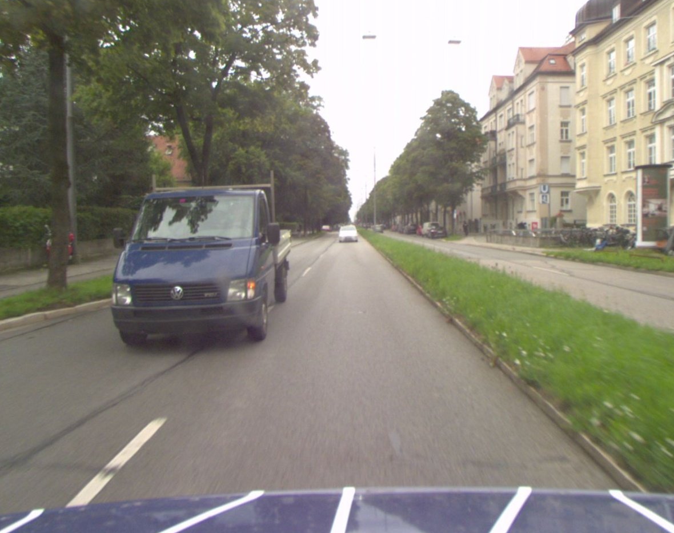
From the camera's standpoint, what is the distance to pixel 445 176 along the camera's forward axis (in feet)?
194

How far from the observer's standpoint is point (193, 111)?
22.2 m

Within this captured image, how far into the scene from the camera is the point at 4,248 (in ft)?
52.5

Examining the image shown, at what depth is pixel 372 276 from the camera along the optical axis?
16127 millimetres

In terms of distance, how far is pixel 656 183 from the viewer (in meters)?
22.9

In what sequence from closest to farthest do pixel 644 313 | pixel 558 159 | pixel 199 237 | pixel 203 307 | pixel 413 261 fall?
pixel 203 307 < pixel 199 237 < pixel 644 313 < pixel 413 261 < pixel 558 159

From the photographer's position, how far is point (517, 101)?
59.4 meters

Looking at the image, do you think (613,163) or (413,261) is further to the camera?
(613,163)

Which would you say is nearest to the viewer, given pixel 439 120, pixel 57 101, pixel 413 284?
pixel 57 101

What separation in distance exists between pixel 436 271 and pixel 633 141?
30657 mm

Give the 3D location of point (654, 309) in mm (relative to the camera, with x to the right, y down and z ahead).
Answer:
(6144, 804, 9954)

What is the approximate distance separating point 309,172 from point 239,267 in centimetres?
5286

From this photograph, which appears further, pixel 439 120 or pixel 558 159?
pixel 439 120

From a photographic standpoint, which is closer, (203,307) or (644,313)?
(203,307)

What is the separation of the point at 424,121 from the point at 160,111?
183 feet

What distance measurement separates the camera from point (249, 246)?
699cm

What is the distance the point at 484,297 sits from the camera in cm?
836

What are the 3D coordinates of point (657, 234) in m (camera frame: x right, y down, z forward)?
(14.54, -1.48, 23.14)

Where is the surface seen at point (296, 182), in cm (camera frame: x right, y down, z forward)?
(-467, -984, 6006)

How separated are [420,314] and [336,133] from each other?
69259 millimetres

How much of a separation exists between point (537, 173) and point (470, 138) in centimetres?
1038

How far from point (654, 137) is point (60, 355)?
121ft

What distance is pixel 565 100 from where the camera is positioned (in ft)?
170
